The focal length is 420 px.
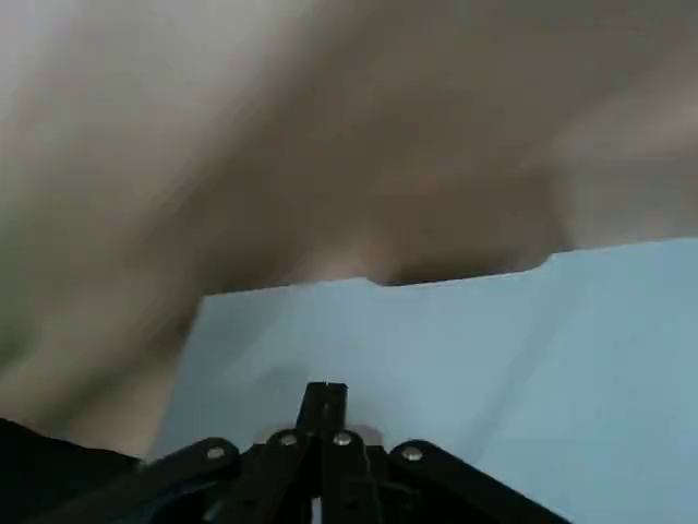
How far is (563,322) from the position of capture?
19.6 centimetres

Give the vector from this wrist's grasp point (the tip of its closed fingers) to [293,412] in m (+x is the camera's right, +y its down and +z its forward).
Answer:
(-0.017, 0.013, 0.032)

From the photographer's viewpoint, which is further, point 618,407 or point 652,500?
point 618,407

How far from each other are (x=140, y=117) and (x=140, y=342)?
1.028 feet

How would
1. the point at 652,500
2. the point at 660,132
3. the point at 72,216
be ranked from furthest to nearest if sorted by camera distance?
the point at 72,216 > the point at 660,132 > the point at 652,500

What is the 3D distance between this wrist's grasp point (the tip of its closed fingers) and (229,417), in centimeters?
6.0

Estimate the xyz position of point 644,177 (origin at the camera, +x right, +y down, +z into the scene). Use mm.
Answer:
(277, -86, 396)

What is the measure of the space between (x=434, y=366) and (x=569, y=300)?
0.243 ft

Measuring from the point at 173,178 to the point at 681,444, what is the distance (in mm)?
403

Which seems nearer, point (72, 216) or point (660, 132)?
point (660, 132)

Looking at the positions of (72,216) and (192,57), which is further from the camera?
(72,216)

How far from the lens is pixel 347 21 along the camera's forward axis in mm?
311

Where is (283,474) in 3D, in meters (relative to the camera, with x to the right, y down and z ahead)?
(-0.015, 0.045, 0.093)

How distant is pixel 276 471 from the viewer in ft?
0.307

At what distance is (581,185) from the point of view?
40.1 centimetres

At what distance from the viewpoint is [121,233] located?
437 mm

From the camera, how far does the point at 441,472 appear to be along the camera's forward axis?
0.095 metres

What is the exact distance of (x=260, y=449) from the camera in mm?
106

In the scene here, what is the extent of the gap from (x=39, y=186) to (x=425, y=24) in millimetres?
377

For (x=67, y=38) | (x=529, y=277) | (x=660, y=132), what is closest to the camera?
(x=529, y=277)

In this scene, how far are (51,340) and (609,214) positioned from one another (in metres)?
0.679

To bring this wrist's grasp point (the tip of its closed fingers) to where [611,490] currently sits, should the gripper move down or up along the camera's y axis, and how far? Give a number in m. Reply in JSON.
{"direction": "down", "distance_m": 0.028}

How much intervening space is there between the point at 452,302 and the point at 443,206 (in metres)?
0.223

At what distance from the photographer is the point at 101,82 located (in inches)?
13.31

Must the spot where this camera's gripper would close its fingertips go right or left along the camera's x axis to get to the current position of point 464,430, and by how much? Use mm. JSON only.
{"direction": "right", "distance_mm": 54}

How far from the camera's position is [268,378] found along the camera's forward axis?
0.656ft

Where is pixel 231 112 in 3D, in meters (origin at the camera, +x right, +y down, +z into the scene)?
(-0.100, -0.131, 0.355)
